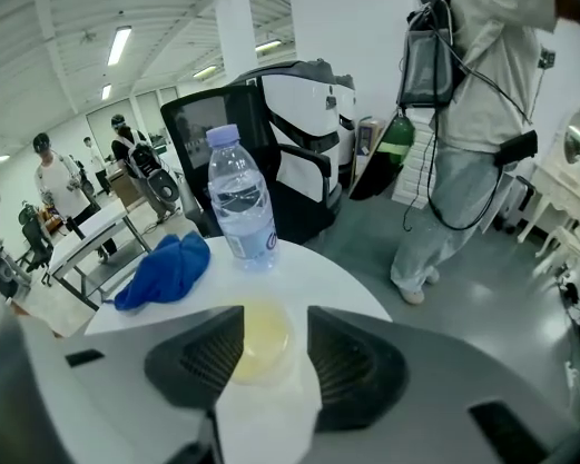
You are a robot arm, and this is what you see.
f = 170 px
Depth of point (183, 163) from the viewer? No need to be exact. 57 cm
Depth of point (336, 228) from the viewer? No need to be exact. 124 cm
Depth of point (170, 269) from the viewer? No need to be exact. 21 cm
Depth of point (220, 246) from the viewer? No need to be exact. 29 cm
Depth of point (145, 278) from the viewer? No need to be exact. 20 cm
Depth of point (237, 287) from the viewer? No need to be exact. 23 cm
